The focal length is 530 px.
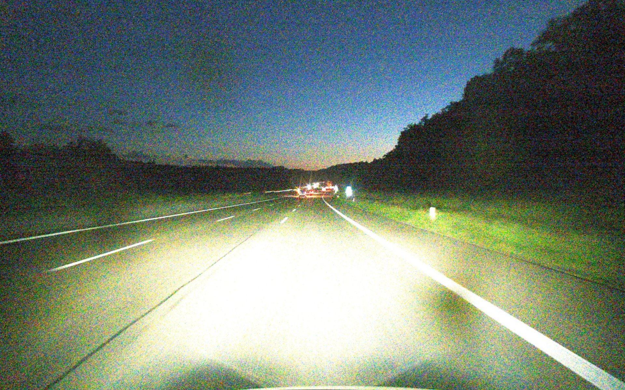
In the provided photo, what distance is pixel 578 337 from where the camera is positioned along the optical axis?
5.96 m

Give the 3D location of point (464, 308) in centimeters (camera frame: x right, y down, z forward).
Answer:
(209, 158, 748)

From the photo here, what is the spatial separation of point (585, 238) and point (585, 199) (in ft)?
27.2

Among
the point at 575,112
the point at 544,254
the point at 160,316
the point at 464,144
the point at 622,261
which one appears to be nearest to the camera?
the point at 160,316

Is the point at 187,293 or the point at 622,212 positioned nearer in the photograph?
the point at 187,293

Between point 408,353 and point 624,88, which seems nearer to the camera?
point 408,353

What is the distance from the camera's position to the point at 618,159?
24.3m

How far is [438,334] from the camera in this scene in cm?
601

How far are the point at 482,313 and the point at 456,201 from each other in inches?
1145

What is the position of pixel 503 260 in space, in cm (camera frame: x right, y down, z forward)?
(470, 166, 1334)

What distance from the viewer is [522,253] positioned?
14.3 meters

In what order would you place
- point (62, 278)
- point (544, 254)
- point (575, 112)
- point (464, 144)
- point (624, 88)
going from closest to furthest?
point (62, 278) < point (544, 254) < point (624, 88) < point (575, 112) < point (464, 144)

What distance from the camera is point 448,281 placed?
9773 millimetres

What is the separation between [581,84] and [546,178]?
29.0m

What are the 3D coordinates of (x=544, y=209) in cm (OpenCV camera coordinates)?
(914, 69, 2120)

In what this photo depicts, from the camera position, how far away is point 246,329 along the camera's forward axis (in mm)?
6077

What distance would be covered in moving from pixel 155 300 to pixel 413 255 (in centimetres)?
813

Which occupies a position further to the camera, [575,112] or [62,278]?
[575,112]

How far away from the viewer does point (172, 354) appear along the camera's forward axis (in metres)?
5.07

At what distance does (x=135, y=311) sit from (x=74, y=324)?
859 millimetres

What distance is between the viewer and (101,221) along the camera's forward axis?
2424cm

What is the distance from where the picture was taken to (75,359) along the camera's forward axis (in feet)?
16.0

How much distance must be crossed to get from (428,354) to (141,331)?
3185 millimetres
